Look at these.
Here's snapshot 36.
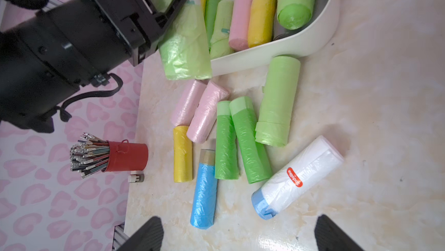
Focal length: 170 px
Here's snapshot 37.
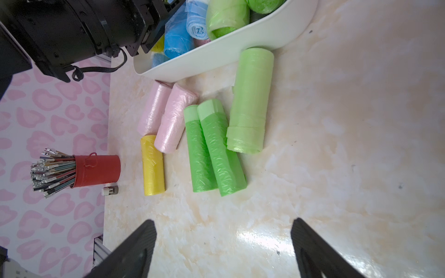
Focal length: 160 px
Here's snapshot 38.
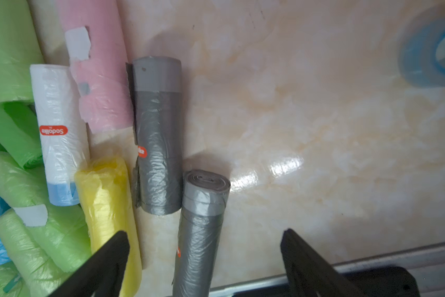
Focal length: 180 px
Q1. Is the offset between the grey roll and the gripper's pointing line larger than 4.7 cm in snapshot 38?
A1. no

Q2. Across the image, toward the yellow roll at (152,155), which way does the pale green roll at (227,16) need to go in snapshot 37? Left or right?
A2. left

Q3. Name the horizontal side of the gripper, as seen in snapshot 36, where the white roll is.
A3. right

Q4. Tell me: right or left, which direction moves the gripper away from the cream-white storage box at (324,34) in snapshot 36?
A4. left

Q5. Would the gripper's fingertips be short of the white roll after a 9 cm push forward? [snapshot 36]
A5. yes

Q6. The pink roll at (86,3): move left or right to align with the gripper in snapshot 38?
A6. right

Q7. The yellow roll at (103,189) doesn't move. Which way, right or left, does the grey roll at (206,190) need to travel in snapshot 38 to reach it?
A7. left

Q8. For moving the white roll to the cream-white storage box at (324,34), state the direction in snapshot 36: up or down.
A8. up

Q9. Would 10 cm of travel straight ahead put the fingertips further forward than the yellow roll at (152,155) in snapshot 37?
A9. no

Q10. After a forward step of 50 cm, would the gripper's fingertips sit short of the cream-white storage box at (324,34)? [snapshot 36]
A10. no

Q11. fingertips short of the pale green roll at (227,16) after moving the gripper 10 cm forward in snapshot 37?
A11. yes

